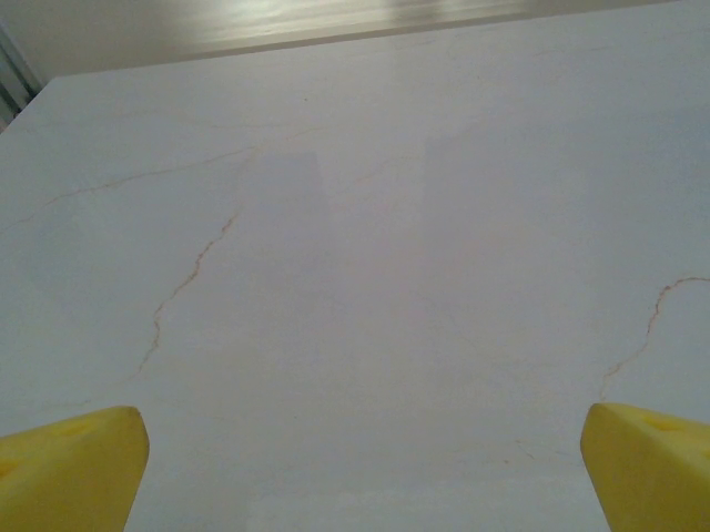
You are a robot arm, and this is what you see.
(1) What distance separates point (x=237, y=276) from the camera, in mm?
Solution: Around 214 mm.
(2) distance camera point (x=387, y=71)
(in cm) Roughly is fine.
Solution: That's 34 cm.
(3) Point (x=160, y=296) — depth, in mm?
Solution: Approximately 211 mm.
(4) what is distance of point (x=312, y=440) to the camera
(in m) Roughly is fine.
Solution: Depth: 0.16 m.
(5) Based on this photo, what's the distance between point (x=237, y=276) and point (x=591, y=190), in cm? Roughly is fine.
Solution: They're about 19 cm apart.
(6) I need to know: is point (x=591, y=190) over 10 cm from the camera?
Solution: Yes.
